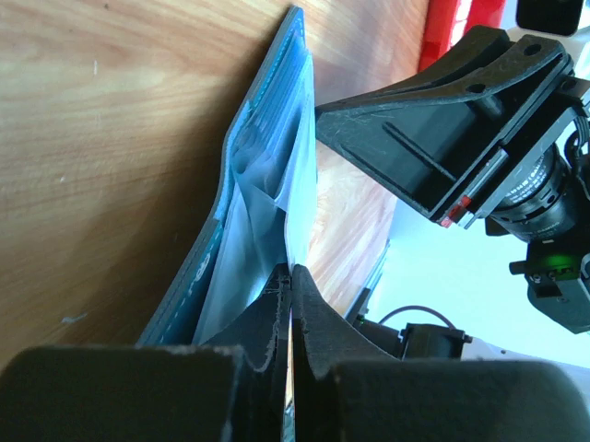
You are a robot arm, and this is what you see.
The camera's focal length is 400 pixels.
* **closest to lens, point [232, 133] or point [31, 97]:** Point [31, 97]
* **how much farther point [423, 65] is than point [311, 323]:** 41 centimetres
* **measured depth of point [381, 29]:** 29 centimetres
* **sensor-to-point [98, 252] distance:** 10 centimetres
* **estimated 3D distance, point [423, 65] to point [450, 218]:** 35 centimetres
